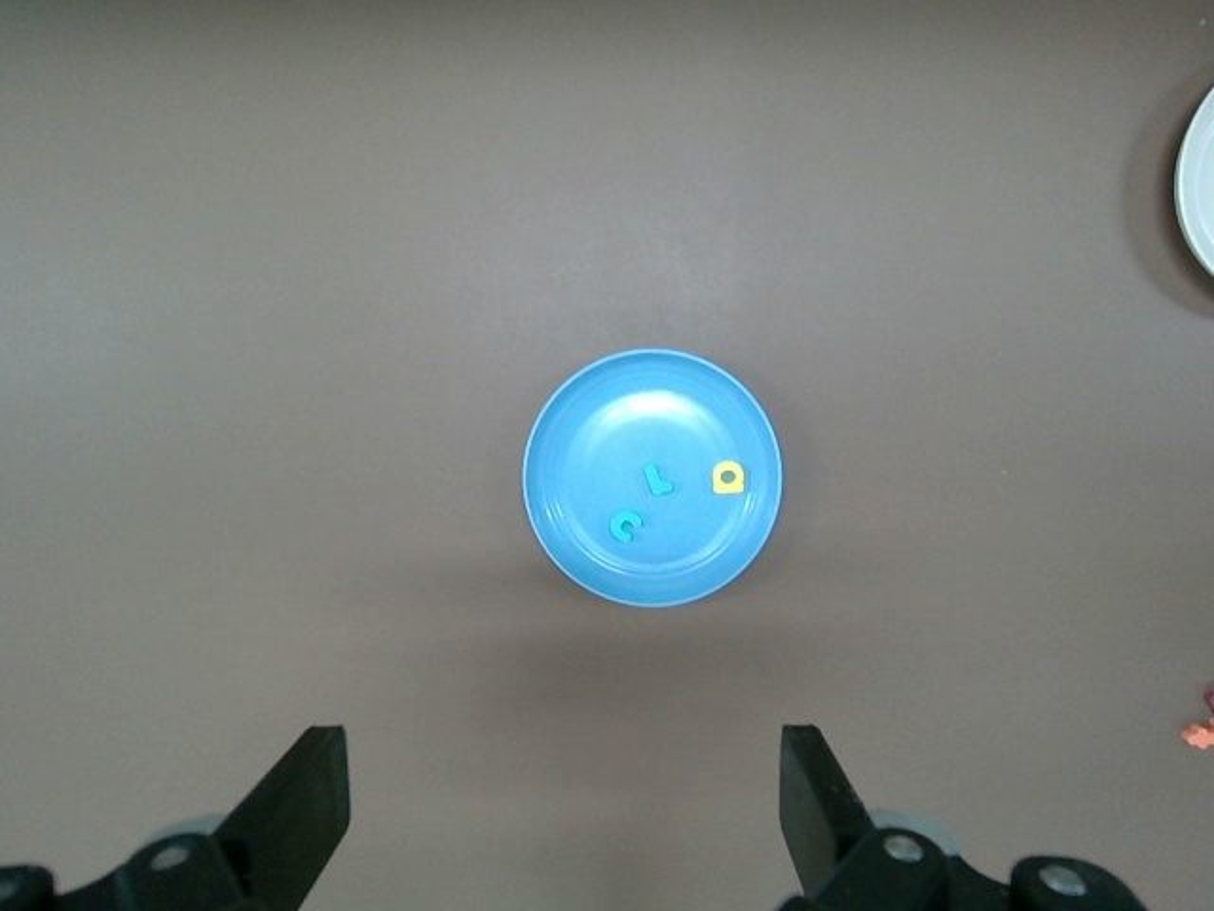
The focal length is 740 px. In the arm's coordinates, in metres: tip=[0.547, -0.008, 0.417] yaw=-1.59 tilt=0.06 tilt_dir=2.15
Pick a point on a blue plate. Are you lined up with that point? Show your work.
Blue plate: at (651, 464)
Spot straight below the gripper: (628, 477)
Error right in the image ≈ 0.019 m
Error up in the image ≈ 0.010 m
Image right, in the arm's axes = (cos(yaw), sin(yaw)) = (cos(-1.59), sin(-1.59)) = (-0.019, -1.000)
Image up, in the arm's axes = (-sin(yaw), cos(yaw)) = (1.000, -0.019)
Move = error right × image right + error up × image up = 0.019 × (-0.019, -1.000) + 0.010 × (1.000, -0.019) = (0.010, -0.019) m
Goal = tip + move = (0.547, -0.008) + (0.010, -0.019) = (0.557, -0.027) m
Length of the move = √(0.010² + (-0.019)²) = 0.021 m
Lined up (within 0.02 m)? 0.021 ≥ 0.02, so no
